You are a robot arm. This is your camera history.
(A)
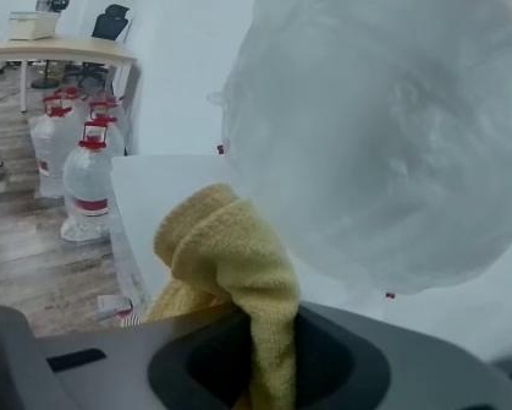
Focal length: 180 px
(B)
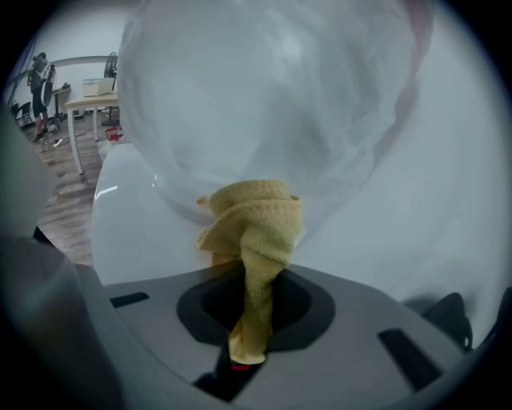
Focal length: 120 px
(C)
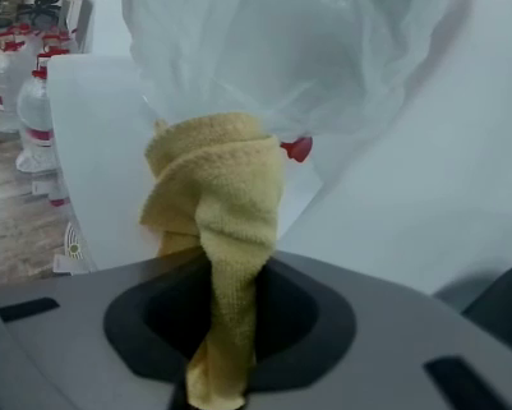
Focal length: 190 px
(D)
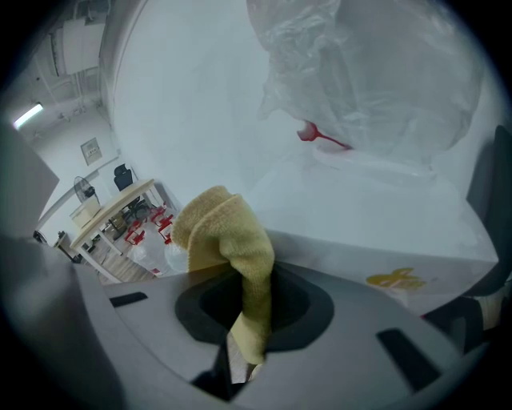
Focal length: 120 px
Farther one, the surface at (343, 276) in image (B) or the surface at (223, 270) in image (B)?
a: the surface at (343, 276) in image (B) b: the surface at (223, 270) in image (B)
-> a
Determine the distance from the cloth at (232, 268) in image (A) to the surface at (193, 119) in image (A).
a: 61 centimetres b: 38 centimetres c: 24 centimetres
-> a
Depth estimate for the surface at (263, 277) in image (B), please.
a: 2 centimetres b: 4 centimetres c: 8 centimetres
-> c
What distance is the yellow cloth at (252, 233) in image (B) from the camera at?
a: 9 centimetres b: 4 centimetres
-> a
